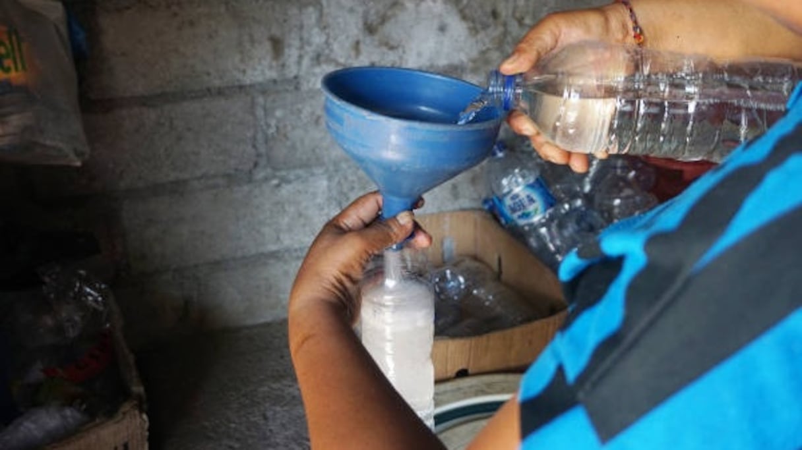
> Using depth, how far is the cardboard box at (511, 274) from the clear plastic water bottle at (401, 326)? I need it in metres.
0.45 meters
> How far into the scene is the clear plastic water bottle at (401, 326), counting from the camera? I need it in metres.
1.16 meters
> Not the length, the width: how wide is the bottle with blue cap at (516, 187)? I need it in metres.
0.07 meters
> Edge to edge, how wide is the clear plastic water bottle at (401, 326)? I need it in metres.
0.07 meters
